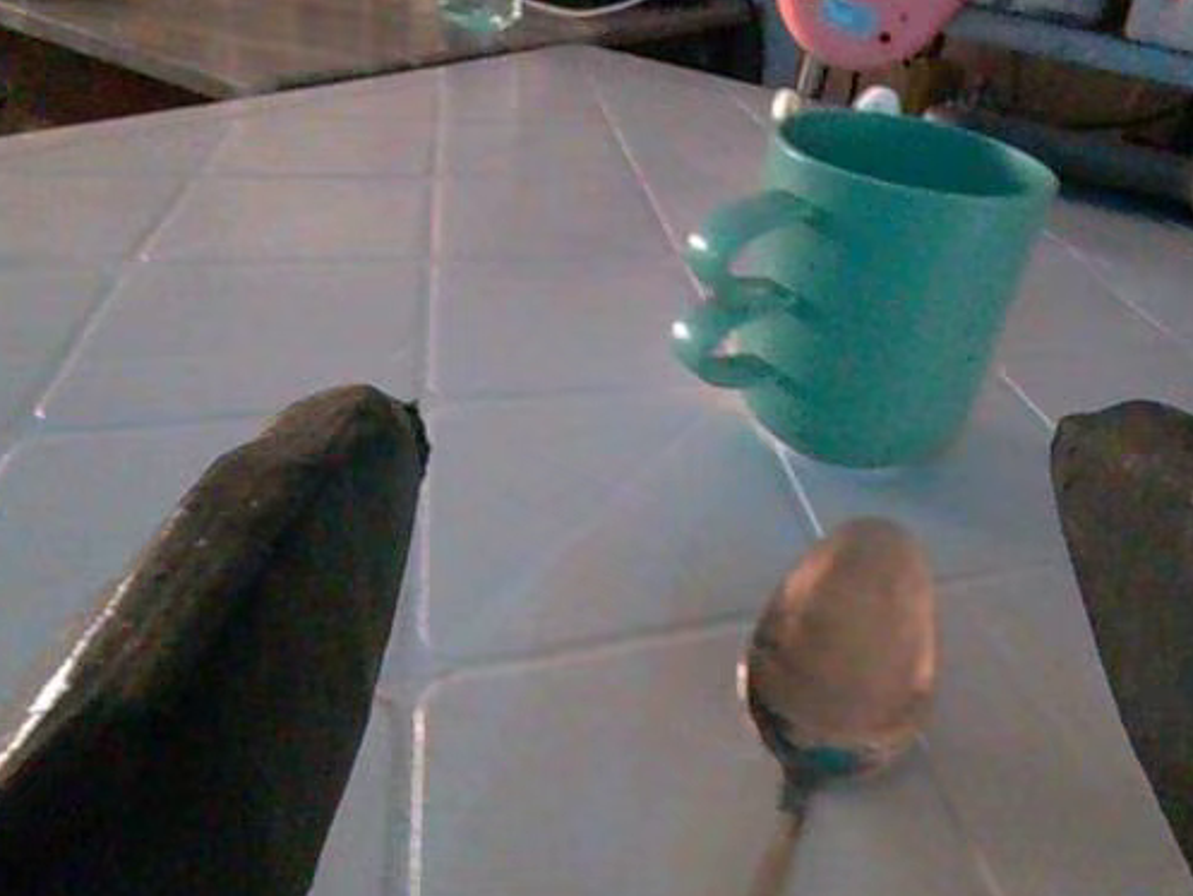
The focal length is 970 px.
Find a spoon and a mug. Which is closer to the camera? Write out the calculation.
Spoon: at (834, 695), depth ~ 19.5 cm
Mug: at (877, 284), depth ~ 24.7 cm
Comparison: 19.5 < 24.7
Closer: spoon
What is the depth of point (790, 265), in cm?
25.6
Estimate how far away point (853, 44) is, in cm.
64.7
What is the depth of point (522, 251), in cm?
39.7
